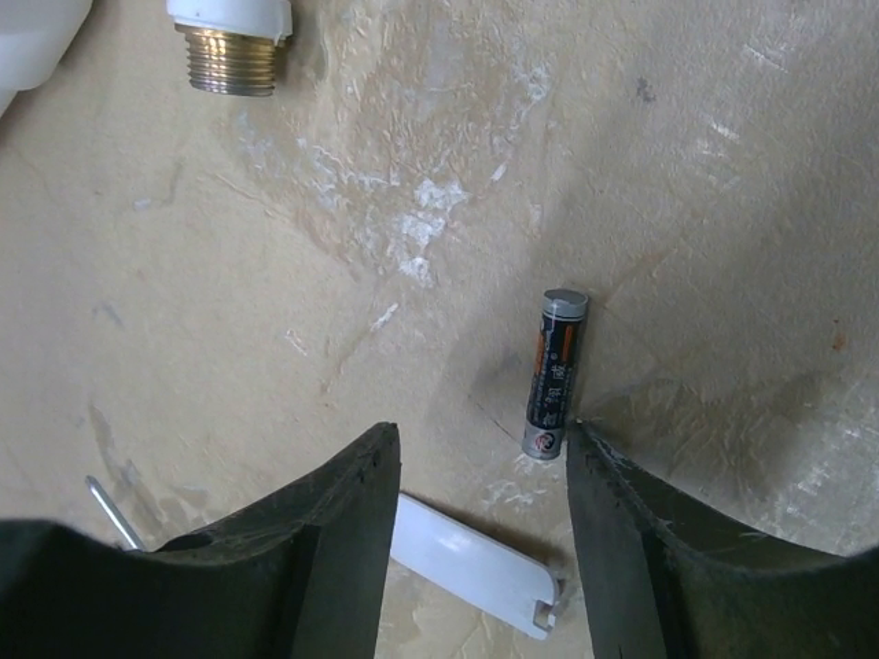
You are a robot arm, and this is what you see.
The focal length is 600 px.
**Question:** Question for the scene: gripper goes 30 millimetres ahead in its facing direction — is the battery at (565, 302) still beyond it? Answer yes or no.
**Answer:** no

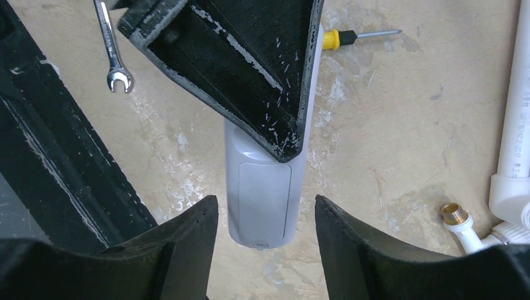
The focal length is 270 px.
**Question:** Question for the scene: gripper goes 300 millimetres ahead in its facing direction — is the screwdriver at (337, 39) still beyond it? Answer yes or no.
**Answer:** no

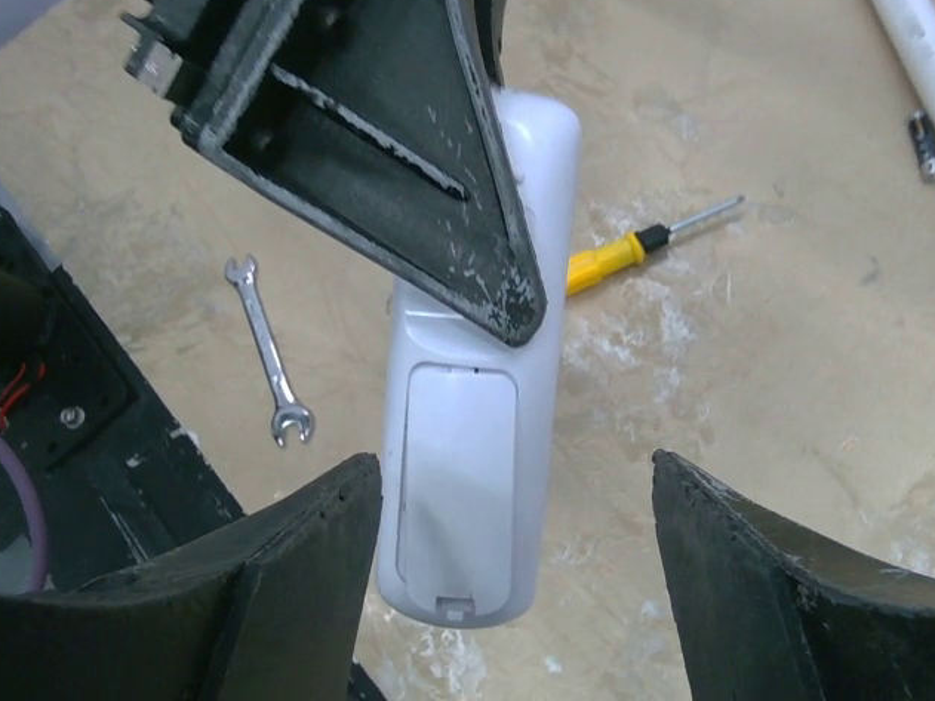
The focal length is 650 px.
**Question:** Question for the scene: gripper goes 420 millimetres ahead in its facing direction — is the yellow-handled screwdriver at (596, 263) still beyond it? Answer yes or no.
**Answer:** no

